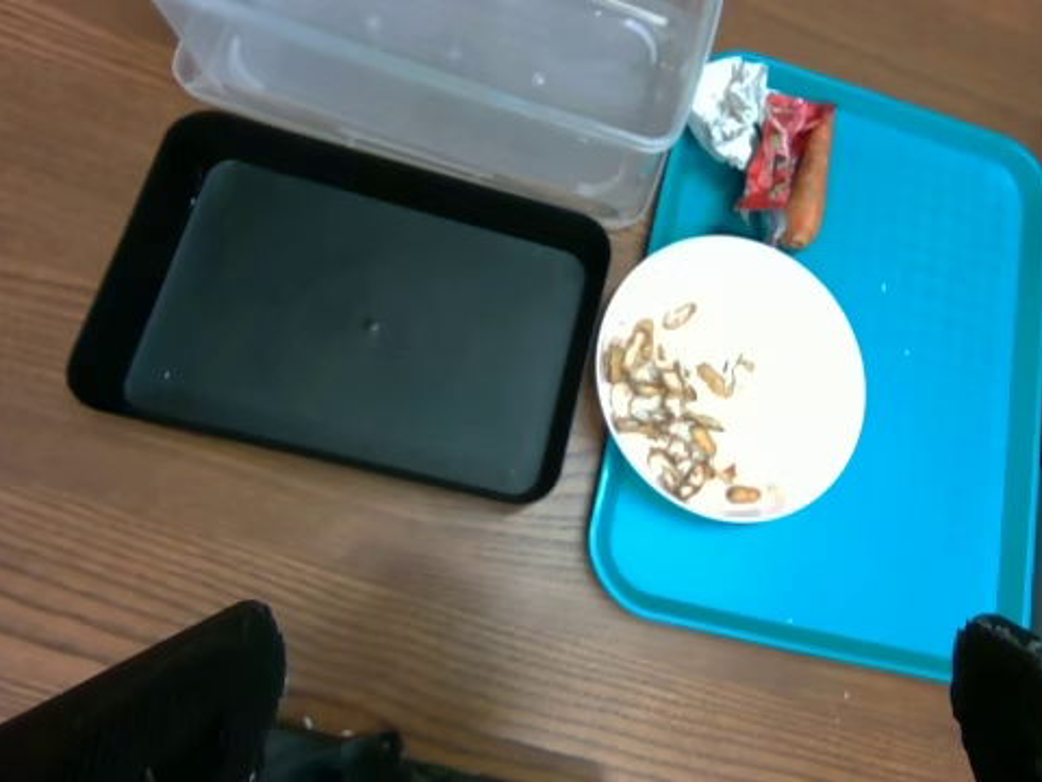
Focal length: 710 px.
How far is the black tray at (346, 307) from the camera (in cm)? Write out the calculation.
True size: about 27.6 cm
Edges: (118, 251), (585, 360)
Size in pixels = sqrt((585 - 118)^2 + (360 - 251)^2) = 480 px
Depth = focal length * true size / size in pixels = 710 * 27.6 / 480 = 40.8 cm
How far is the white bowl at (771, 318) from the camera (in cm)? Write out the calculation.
True size: about 18.6 cm
Edges: (628, 276), (832, 481)
Size in pixels = sqrt((832 - 628)^2 + (481 - 276)^2) = 289 px
Depth = focal length * true size / size in pixels = 710 * 18.6 / 289 = 45.7 cm
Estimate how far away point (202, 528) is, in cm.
39.9
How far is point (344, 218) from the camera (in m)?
0.453
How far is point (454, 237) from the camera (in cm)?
46.4
